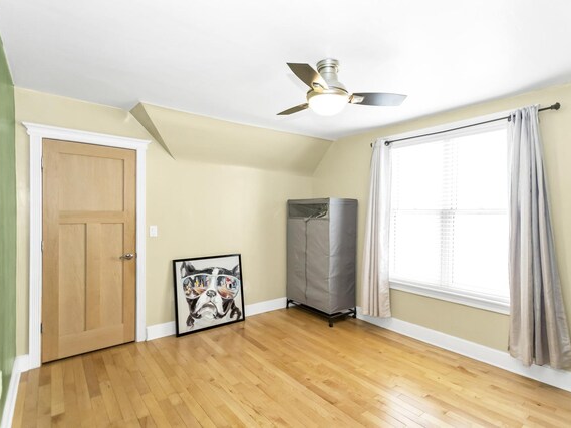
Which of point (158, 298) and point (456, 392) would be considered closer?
point (456, 392)

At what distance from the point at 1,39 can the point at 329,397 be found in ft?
10.7

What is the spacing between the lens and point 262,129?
3922 millimetres

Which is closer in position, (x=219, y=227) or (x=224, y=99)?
(x=224, y=99)

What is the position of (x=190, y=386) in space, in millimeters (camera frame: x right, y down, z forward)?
(-775, 1397, 2576)

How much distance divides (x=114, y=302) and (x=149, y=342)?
1.86 feet

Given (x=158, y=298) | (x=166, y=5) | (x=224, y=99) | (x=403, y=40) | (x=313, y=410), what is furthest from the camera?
(x=158, y=298)

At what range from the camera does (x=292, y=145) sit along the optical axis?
4370 mm

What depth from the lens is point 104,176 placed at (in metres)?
3.16

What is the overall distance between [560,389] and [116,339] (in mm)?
3998

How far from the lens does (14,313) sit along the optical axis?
8.58 feet

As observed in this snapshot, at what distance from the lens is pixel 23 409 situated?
87.1 inches

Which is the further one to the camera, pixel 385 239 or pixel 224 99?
pixel 385 239

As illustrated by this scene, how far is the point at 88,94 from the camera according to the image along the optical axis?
282 centimetres

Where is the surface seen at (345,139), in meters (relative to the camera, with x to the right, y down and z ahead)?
(0.83, -1.03, 4.51)

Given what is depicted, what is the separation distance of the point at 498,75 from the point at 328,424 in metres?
2.83

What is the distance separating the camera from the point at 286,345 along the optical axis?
11.2 ft

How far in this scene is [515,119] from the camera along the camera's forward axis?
2.87 metres

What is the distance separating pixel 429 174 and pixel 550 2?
2.08 meters

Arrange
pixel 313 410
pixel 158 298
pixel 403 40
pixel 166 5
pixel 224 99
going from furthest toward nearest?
1. pixel 158 298
2. pixel 224 99
3. pixel 313 410
4. pixel 403 40
5. pixel 166 5

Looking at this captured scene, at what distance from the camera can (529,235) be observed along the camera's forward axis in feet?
8.98

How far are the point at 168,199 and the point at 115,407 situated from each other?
81.3 inches

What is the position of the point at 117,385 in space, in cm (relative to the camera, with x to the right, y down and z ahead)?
(-136, 139, 255)
